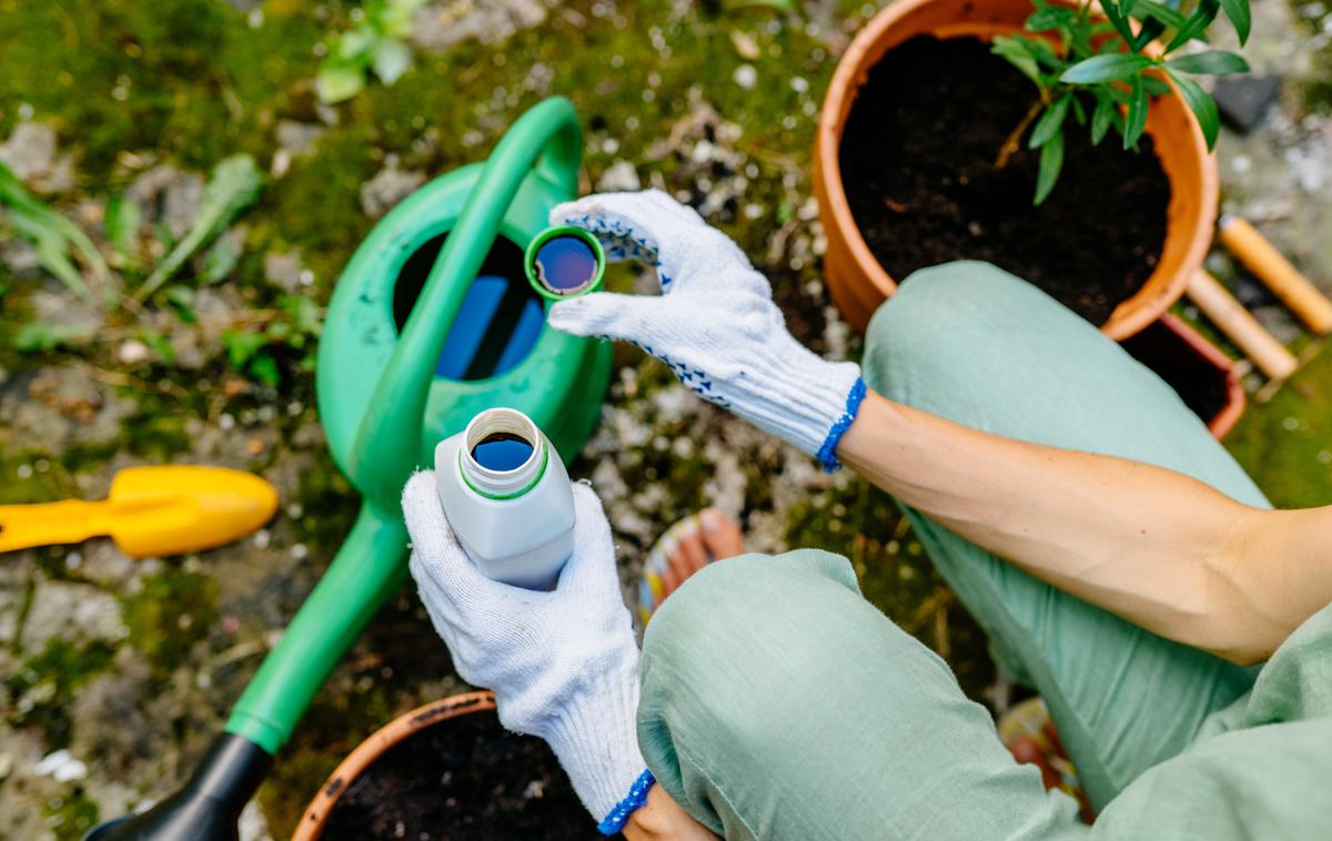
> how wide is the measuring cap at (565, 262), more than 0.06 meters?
No
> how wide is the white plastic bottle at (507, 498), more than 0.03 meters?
Yes
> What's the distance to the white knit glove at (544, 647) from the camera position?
Its depth is about 65.3 centimeters.
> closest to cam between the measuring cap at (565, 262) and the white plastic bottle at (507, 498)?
The white plastic bottle is nearer the lens.
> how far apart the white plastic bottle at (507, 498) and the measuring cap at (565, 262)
They're about 16.3 centimeters apart.
